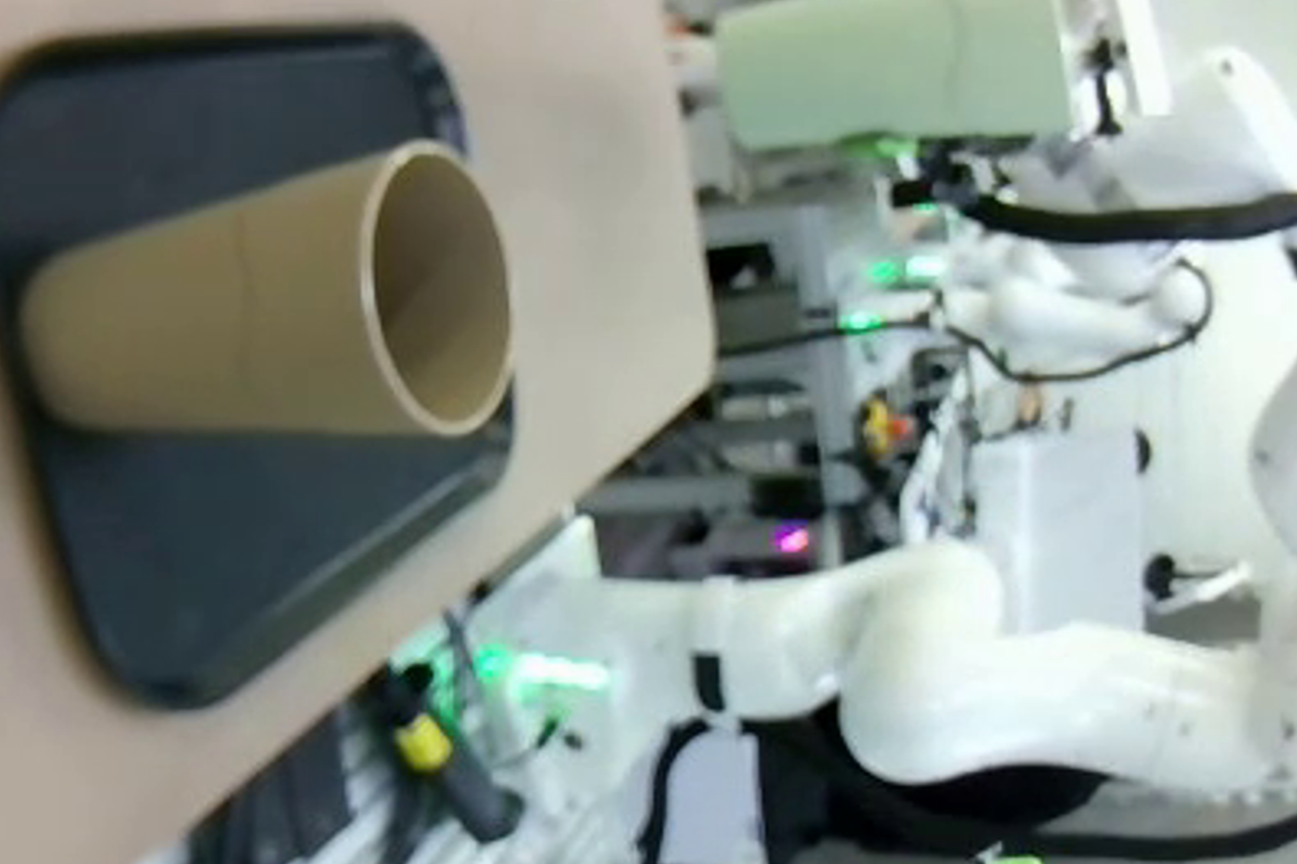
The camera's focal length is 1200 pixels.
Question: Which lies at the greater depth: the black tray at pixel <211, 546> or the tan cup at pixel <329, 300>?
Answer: the black tray

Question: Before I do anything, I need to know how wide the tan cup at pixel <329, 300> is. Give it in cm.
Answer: 7.2 cm

